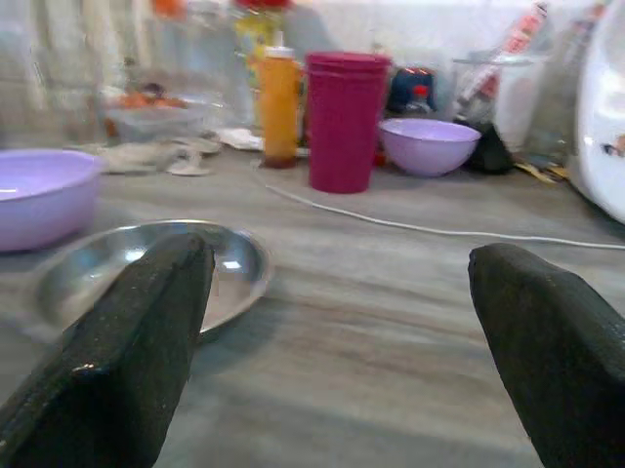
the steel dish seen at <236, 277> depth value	297 mm
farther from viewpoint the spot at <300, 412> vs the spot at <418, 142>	the spot at <418, 142>
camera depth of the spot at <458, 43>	659 mm
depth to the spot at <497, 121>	612 mm
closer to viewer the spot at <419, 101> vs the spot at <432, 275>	the spot at <432, 275>
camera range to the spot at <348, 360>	238 mm
